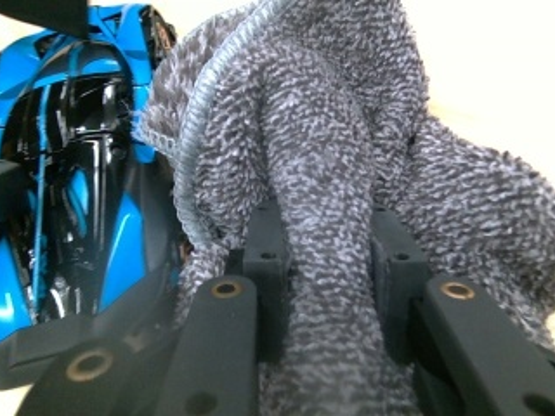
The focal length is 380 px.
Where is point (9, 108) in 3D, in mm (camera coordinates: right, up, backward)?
(-94, 35, -133)

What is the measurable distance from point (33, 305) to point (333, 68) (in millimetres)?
99

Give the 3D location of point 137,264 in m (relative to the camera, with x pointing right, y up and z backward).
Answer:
(-0.036, -0.015, -0.099)

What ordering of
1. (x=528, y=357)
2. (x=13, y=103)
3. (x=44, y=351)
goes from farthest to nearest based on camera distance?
(x=13, y=103), (x=44, y=351), (x=528, y=357)

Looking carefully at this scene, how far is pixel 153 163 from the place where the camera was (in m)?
0.111

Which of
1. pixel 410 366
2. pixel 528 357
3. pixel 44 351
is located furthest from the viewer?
pixel 44 351

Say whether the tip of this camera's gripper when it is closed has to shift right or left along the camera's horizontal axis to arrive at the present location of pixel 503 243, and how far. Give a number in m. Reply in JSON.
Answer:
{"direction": "right", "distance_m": 0.035}

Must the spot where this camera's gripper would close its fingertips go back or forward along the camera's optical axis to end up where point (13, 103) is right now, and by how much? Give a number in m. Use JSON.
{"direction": "forward", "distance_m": 0.022}

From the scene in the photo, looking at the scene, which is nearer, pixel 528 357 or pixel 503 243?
pixel 528 357

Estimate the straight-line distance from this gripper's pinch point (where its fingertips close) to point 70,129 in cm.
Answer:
8.2

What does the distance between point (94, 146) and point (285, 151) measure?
0.212 feet

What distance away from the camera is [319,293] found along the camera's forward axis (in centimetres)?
6.6

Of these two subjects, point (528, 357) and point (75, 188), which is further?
point (75, 188)

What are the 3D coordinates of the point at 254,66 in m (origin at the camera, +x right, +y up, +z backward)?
(-0.005, 0.033, -0.087)

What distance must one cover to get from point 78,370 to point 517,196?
0.084m

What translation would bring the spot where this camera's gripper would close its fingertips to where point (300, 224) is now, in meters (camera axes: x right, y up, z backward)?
(-0.007, 0.003, 0.036)

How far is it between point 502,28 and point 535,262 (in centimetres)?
10.6

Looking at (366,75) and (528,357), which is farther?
(366,75)

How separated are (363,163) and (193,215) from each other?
0.042m

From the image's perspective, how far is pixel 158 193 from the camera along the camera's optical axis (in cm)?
11.0

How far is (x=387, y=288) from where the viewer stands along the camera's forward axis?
0.222 ft

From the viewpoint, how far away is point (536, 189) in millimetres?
77

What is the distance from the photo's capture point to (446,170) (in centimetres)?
8.0

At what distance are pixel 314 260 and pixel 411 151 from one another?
0.040 meters

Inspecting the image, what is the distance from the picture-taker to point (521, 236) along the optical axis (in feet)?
0.250

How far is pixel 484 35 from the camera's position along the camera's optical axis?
0.463 feet

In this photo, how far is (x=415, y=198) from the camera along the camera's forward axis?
83mm
